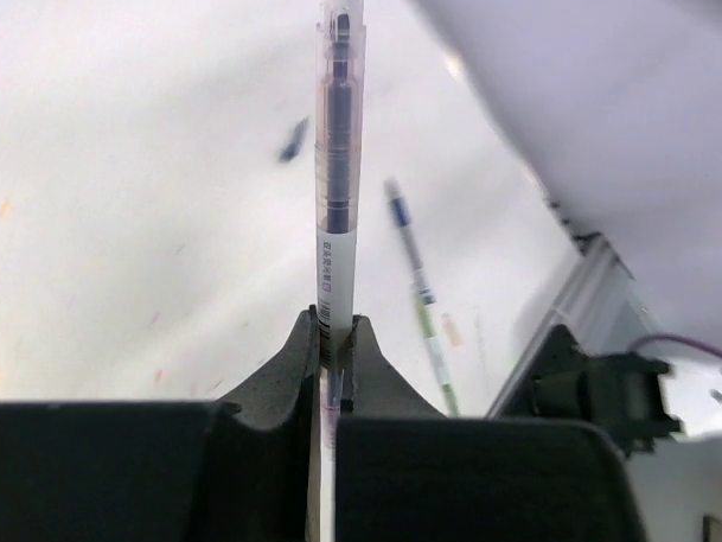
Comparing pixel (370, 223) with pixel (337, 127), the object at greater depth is pixel (370, 223).
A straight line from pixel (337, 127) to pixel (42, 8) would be thirty-nine centimetres long.
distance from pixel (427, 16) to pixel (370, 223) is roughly thirty-six centimetres
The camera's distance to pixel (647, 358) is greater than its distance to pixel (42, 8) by six centimetres.
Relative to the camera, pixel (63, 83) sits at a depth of thirty-four centimetres.
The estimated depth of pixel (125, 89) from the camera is thirty-seven centimetres.
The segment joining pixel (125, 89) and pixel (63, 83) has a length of four centimetres.
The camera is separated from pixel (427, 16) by sixty-four centimetres.
